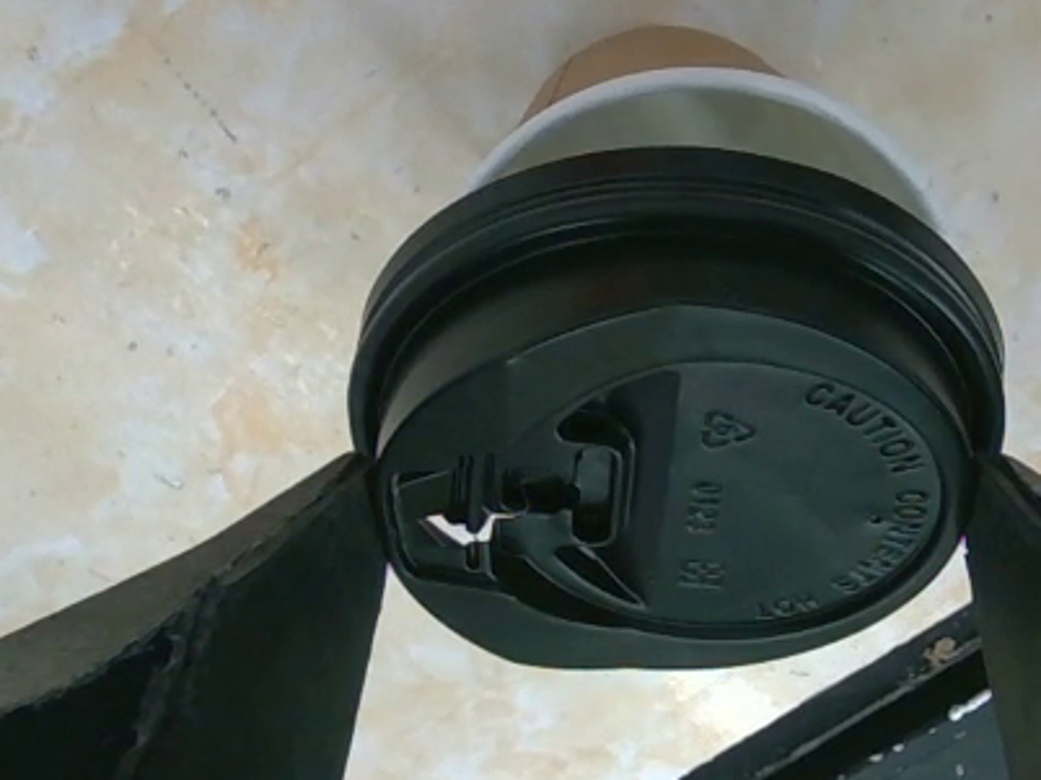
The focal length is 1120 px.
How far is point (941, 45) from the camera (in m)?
0.252
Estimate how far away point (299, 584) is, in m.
0.112
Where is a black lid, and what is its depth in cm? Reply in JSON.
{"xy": [677, 366], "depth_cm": 12.5}
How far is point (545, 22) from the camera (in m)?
0.243
